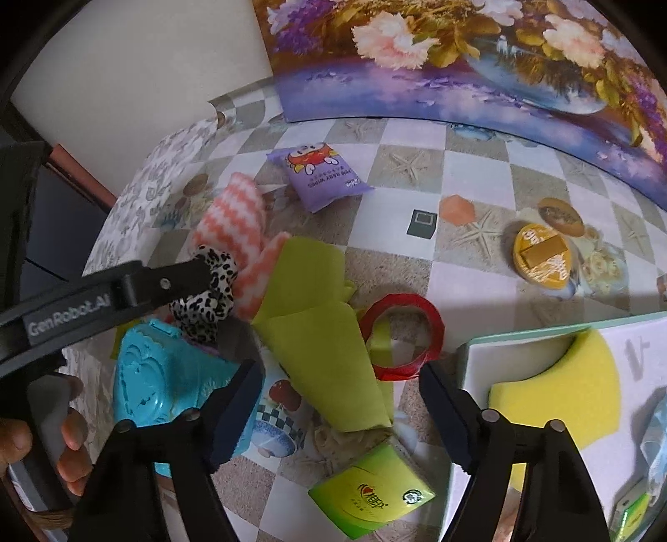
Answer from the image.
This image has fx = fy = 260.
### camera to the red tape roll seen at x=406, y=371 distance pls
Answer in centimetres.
The depth is 14.0 cm.

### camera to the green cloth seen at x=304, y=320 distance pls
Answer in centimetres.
The depth is 15.2 cm.

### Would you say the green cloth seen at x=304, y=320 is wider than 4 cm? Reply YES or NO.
YES.

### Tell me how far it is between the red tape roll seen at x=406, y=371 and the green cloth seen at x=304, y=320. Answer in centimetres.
approx 6.7 cm

